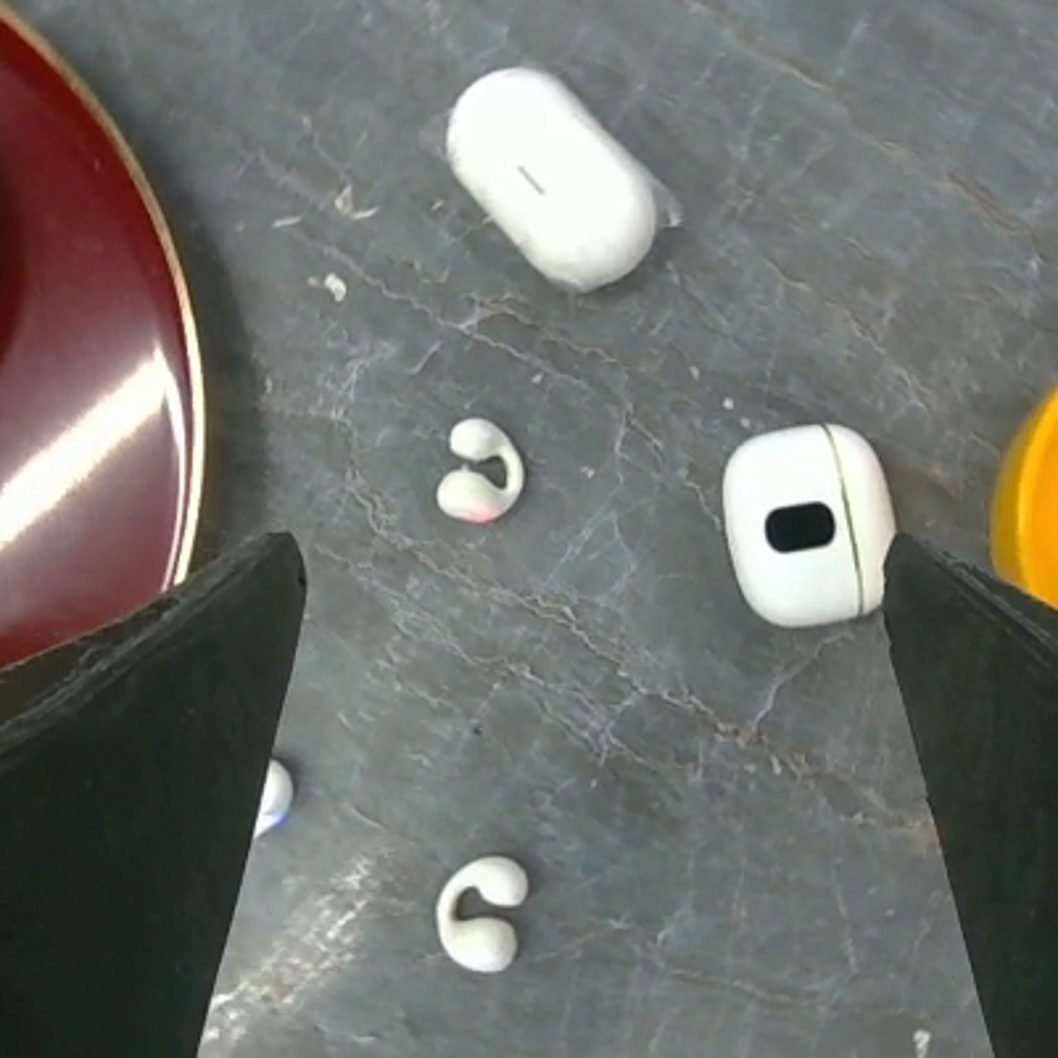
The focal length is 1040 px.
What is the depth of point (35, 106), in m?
0.286
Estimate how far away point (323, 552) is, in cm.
28.3
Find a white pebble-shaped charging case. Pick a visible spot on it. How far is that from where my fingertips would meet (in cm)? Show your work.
Where the fingertips would meet: at (591, 571), depth: about 14.9 cm
White pebble-shaped charging case: at (531, 154), depth: about 27.7 cm
Ahead = object depth - fingertip depth = 27.7 - 14.9 = 12.8 cm
Right of the fingertips: about -1.8 cm
Down from the fingertips: about -9.4 cm
Straight-line distance = sqrt(ahead^2 + right^2 + down^2) = sqrt(12.8^2 + (-1.8)^2 + (-9.4)^2) = 16.0 cm
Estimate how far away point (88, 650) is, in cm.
10.4
